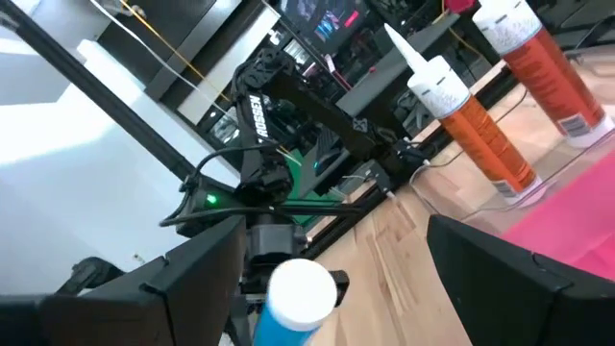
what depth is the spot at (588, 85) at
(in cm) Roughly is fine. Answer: Estimated at 47 centimetres.
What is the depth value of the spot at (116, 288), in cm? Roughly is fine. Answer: Depth: 6 centimetres.
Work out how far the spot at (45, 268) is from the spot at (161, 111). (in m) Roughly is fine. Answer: My estimate is 1.79 metres.
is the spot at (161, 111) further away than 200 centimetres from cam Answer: Yes
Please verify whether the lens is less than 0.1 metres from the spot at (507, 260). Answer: Yes
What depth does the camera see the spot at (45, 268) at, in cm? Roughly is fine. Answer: Approximately 203 centimetres.
